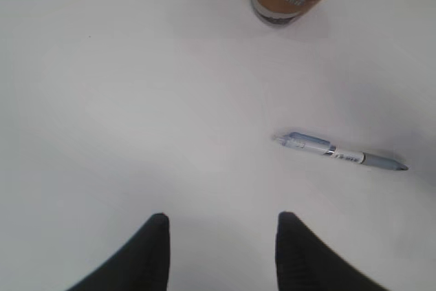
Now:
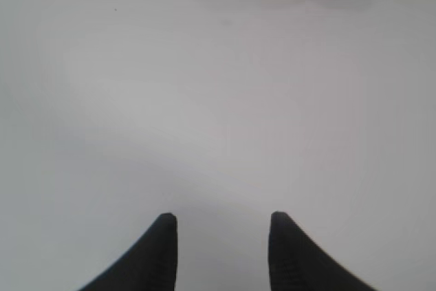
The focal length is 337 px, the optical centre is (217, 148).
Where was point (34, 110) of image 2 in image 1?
[8, 130]
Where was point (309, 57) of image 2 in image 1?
[273, 82]
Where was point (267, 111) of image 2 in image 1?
[234, 132]
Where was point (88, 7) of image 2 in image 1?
[64, 32]
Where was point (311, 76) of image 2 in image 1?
[275, 99]
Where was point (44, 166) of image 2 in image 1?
[17, 185]
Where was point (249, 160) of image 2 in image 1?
[218, 178]
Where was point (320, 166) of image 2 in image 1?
[284, 182]
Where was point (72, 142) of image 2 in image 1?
[45, 161]
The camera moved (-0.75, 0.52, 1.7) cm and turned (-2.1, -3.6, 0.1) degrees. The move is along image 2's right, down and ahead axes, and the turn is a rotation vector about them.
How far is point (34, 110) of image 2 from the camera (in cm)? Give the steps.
Match in image 1: (8, 130)
Lens distortion: small
Corrected for the turn = (8, 130) rotated by (2.1, 3.6, -0.1) degrees = (36, 119)
Parallax in y = 119 - 110 = 9 px, too small to triangulate
Estimated depth ≈ 25.3 cm
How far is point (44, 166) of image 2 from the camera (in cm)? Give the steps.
Match in image 1: (17, 185)
Lens distortion: small
Corrected for the turn = (17, 185) rotated by (2.1, 3.6, -0.1) degrees = (45, 172)
Parallax in y = 172 - 166 = 6 px, too small to triangulate
Estimated depth ≈ 25.5 cm
